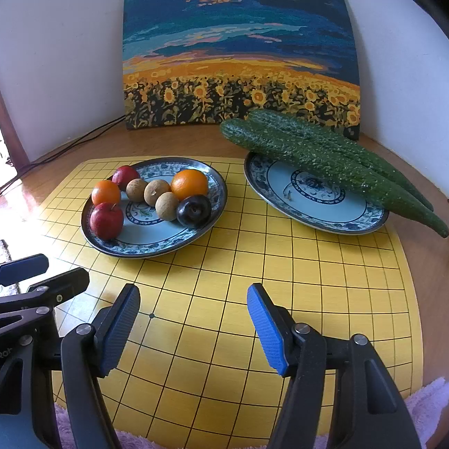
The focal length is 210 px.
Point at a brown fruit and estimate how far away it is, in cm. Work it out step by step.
Pixel: (156, 187)
Endpoints: (145, 200), (165, 181)
Size in the image = √((165 − 145)² + (200 − 181)²) = 28 px
Real size ≈ 2.6 cm
Depth = focal length × real size / size in the image = 210 × 2.6 / 28 = 19.5 cm
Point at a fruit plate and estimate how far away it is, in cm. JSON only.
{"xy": [146, 236], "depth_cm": 18.5}
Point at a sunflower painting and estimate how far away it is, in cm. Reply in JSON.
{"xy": [200, 61], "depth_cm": 31.0}
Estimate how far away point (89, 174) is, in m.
0.290
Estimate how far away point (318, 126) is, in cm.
20.0
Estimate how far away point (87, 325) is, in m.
0.074
